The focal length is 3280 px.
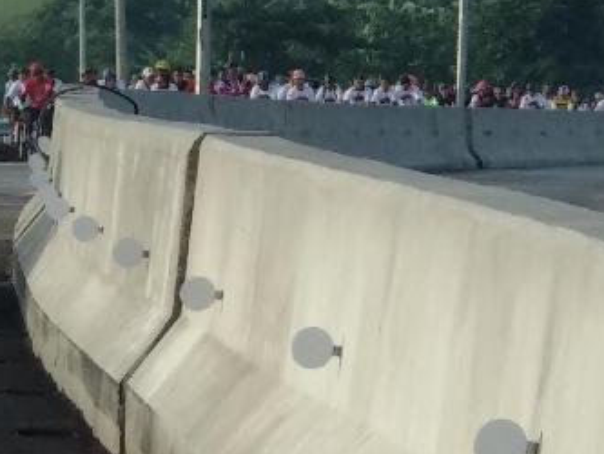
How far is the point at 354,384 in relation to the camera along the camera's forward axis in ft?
28.2

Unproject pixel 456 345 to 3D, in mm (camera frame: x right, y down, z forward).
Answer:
(356, 275, 7635)

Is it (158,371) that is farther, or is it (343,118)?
(343,118)

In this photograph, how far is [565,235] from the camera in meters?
6.96

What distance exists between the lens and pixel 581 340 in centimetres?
666

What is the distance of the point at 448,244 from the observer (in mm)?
7911

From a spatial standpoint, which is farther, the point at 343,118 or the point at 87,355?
the point at 343,118

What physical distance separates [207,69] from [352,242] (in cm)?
3397

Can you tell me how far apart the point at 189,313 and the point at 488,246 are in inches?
149

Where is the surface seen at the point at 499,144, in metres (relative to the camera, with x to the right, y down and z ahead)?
(3.22, -1.35, 53.69)

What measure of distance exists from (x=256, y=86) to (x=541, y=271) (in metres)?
55.4

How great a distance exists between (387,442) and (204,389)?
7.47ft

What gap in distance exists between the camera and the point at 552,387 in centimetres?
679

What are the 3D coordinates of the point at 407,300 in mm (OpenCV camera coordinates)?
(261, 183, 8207)

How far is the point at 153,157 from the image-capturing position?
41.9 ft

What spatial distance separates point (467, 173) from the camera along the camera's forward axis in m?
50.3

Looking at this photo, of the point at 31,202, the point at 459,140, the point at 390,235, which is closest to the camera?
the point at 390,235

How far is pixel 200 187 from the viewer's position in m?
11.6

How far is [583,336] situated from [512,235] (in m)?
0.73

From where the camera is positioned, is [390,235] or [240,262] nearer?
[390,235]

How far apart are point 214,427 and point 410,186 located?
4.76 feet

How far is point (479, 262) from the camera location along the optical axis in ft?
24.9

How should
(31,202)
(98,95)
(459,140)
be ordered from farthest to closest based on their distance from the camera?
(459,140)
(98,95)
(31,202)
